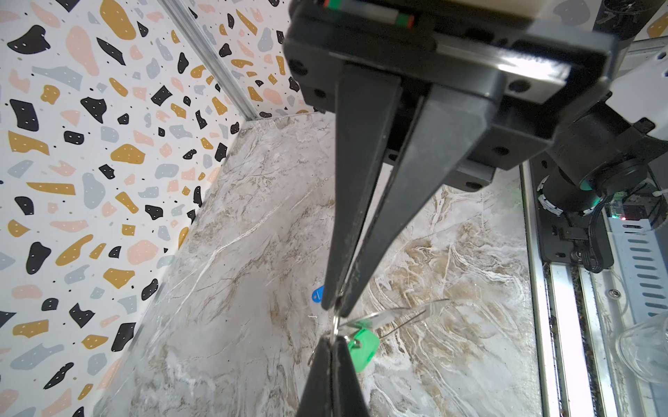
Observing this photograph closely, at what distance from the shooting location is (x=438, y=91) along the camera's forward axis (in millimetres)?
69

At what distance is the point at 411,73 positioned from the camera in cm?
7.1

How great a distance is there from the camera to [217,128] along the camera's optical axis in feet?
2.312

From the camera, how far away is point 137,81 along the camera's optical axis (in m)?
0.520

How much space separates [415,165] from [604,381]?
0.385 metres

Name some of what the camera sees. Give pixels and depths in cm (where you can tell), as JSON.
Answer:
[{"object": "green tag", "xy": [363, 348]}, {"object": "marble table", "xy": [253, 253], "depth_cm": 51.0}, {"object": "scissors", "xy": [397, 312]}]

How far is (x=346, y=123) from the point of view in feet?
0.252

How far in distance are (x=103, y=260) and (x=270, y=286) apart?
0.361 meters

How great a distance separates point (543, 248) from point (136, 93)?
815 mm

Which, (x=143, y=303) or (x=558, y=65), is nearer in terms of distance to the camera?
(x=558, y=65)

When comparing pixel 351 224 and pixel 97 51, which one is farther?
pixel 97 51

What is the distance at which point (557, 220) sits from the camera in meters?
0.337

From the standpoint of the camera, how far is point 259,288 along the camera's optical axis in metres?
0.464

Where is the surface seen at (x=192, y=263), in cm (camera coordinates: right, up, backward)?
(-32.6, -9.7, -55.7)

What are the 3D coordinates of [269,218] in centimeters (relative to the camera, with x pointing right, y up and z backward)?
(-13.9, 0.3, -54.0)

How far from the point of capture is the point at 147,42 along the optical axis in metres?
0.532

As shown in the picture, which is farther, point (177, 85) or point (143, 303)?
point (177, 85)

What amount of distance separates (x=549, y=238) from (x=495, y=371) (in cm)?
19.0
